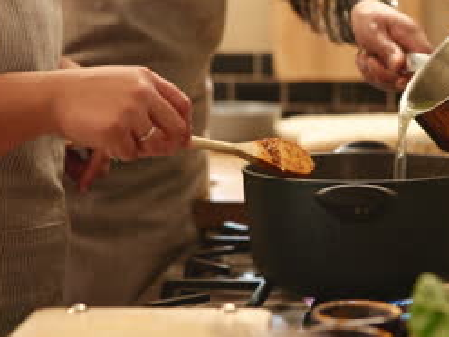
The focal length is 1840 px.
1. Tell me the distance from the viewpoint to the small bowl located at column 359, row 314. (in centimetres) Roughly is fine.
162 centimetres
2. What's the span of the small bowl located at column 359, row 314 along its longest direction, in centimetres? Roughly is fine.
8 centimetres
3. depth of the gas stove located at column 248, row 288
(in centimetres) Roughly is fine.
196 centimetres
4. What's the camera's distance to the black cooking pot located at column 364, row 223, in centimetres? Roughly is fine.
176 centimetres
